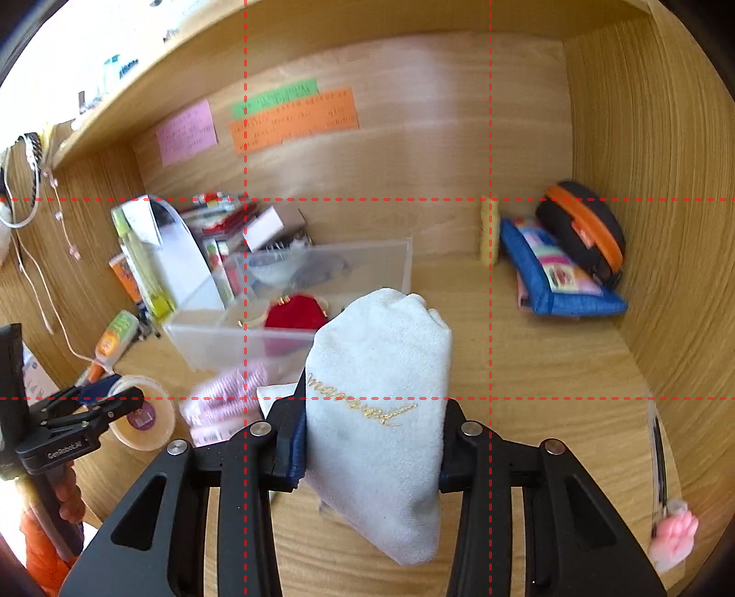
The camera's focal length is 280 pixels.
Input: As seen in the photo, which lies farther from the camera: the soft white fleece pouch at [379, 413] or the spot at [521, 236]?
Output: the spot at [521, 236]
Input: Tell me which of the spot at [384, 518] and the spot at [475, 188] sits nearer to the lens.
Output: the spot at [384, 518]
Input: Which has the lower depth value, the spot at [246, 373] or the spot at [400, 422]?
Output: the spot at [400, 422]
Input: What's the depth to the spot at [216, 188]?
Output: 0.433 m
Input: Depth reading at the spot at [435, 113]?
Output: 0.316 m
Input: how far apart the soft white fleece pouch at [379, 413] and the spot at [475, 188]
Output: 0.384 m
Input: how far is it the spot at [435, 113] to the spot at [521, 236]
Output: 0.202 m
